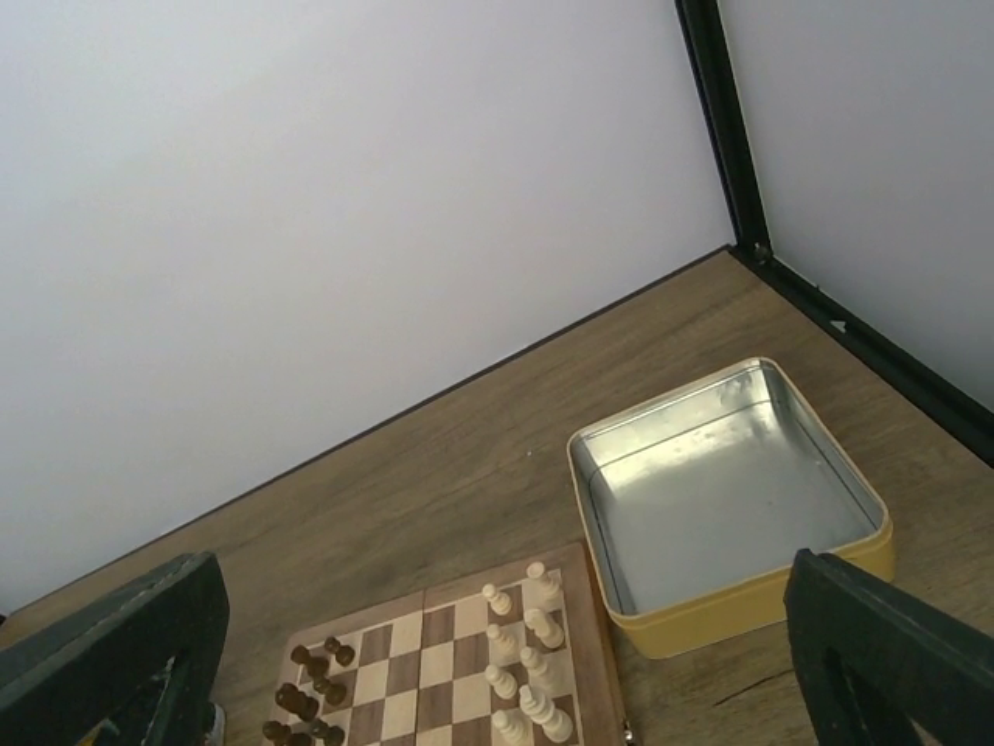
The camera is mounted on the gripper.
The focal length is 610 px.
1. How big is the sideways gap from the hand to the board near <420, 690>, and which way, in cm?
6.0 cm left
2. What is the forward (approach-axis) distance from the jaw tips to the board near <420, 690>, in cm?
~23.3 cm
3. In the wrist-mounted camera's frame, is an up or a down shift needed to point at the board near <420, 690>?
down
